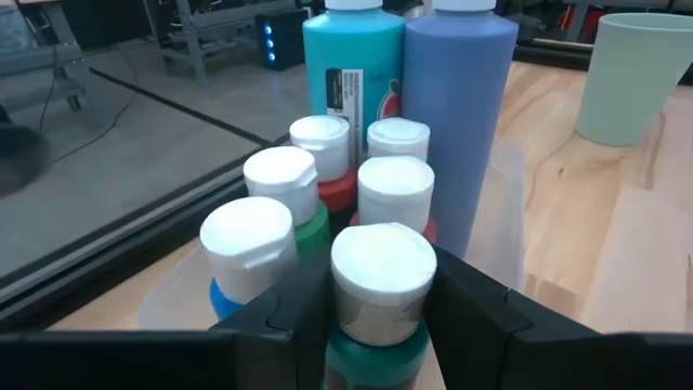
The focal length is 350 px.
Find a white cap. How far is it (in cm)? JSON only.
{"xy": [397, 135], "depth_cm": 14.6}
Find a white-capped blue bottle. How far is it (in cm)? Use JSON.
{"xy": [354, 34], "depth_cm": 15.1}
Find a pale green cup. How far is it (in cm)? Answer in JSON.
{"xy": [643, 44], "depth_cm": 28.3}
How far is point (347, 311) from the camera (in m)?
0.09
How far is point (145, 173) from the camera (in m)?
1.96
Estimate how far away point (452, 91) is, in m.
0.15
